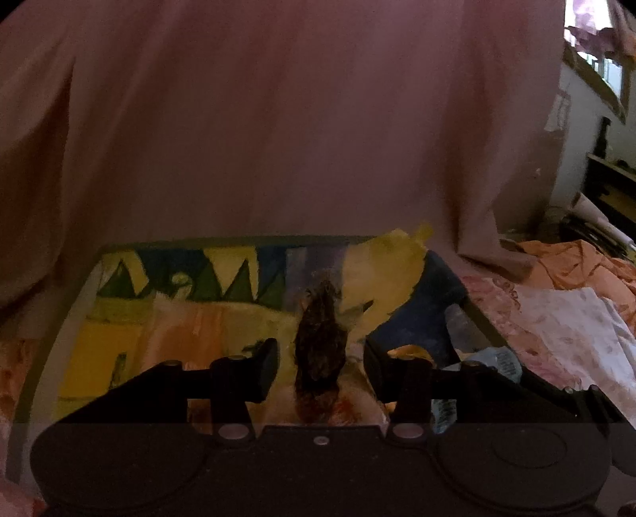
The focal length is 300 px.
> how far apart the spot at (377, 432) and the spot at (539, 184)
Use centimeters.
77.0 cm
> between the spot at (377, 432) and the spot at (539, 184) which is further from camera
the spot at (539, 184)
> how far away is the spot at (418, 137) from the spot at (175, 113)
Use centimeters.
31.5 cm
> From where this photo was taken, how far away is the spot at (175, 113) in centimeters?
26.7 cm
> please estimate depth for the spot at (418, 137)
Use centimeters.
36.9 cm
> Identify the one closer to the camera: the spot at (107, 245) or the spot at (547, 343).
the spot at (107, 245)
